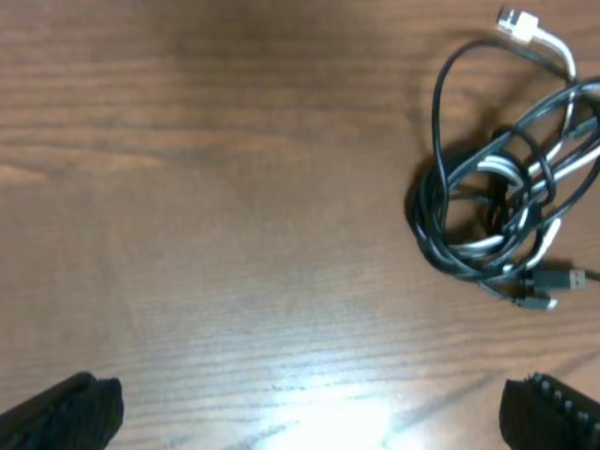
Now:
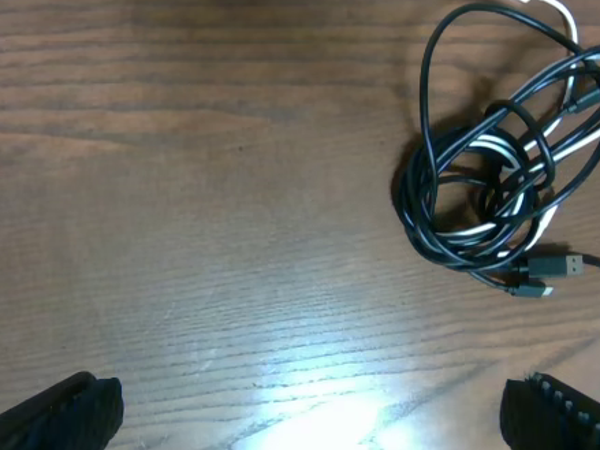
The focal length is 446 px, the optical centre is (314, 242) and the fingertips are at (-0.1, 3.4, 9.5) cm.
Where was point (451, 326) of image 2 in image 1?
[461, 335]
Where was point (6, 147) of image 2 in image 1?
[58, 160]
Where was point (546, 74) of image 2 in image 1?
[545, 102]
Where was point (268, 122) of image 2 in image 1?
[293, 142]
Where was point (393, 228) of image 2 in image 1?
[407, 241]
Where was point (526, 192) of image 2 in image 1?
[530, 207]
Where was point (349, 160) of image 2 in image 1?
[366, 178]
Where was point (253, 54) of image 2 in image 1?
[281, 81]
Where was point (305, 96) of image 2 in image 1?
[327, 120]
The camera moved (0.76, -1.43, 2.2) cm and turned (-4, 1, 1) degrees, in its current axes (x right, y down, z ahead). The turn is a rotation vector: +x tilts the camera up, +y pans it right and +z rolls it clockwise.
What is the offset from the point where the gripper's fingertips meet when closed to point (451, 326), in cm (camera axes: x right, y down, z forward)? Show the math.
In image 1: (461, 335)
Lens distortion: small
Corrected for the turn = (461, 335) rotated by (4, -1, -1) degrees = (452, 300)
Parallax in y = 300 − 326 = -26 px
Pixels from centre = 300 − 242 = 58 px
Depth = (focal length × move down − pixels from centre × move ahead) / parallax = (446 × (-1.43) − 58 × 2.2) / (-26) = (-637.78 − 127.6) / (-26) = -765.38 / (-26) = 29.4 cm
Right of the camera = (x − centre x) × depth / focal length = (451 − 314) × 29.4 / 446 = 9.0 cm
Down from the camera = (y − centre y) × depth / focal length = (326 − 242) × 29.4 / 446 = 5.5 cm
From the fingertips = (right, down, depth) − fingertips = (9.0, 5.5, 29.4) − (-0.1, 3.4, 9.5) = (9.1, 2.1, 19.9) cm
If I closed now, would that point be between the fingertips? no
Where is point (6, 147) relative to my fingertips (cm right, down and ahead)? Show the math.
In image 1: (58, 160)
Lens distortion: small
Corrected for the turn = (58, 160) rotated by (4, -1, -1) degrees = (42, 131)
Parallax in x = 42 − 6 = 36 px
Pixels from centre = 42 − 314 = -272 px
Depth = (focal length × move right − pixels from centre × move ahead) / parallax = (446 × 0.76 − (-272) × 2.2) / 36 = (338.96 − (-598.4)) / 36 = 937.36 / 36 = 26.0 cm
Right of the camera ≈ -18.3 cm
Down from the camera ≈ -5.6 cm
From the fingertips = (right, down, depth) − fingertips = (-18.3, -5.6, 26.0) − (-0.1, 3.4, 9.5) = (-18.2, -9.0, 16.5) cm
If I closed now, would that point be between the fingertips? no
